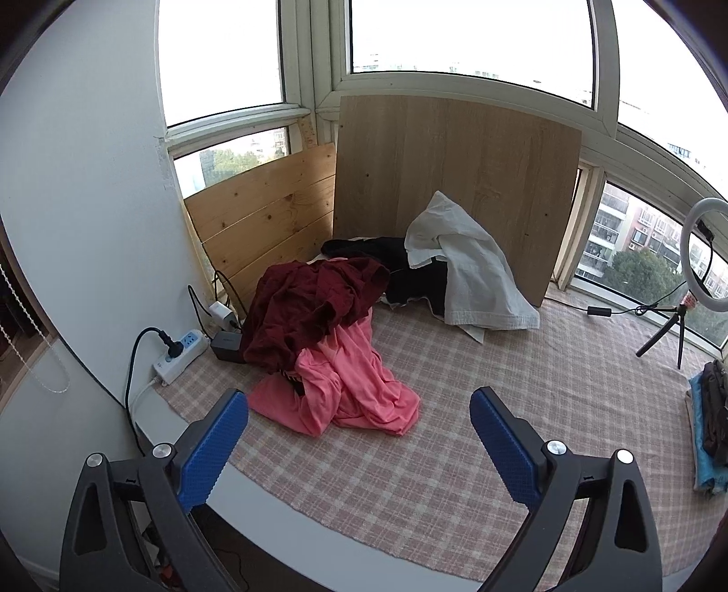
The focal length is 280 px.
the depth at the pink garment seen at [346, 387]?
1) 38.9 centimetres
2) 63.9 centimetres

1) 38.9 centimetres

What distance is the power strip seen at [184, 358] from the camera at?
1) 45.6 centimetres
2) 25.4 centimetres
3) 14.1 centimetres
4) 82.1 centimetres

1) 45.6 centimetres

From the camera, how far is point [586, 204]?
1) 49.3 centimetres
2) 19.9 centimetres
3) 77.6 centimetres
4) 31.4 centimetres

1) 49.3 centimetres

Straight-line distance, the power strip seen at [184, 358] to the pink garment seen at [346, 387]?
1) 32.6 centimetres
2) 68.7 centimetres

1) 32.6 centimetres

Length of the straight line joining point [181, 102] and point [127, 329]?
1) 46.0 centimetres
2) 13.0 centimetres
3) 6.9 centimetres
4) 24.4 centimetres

1) 46.0 centimetres

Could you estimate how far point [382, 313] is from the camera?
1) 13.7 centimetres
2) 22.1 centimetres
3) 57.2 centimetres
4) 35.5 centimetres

3) 57.2 centimetres

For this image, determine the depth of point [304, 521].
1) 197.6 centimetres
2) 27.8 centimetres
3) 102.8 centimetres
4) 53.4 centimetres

2) 27.8 centimetres

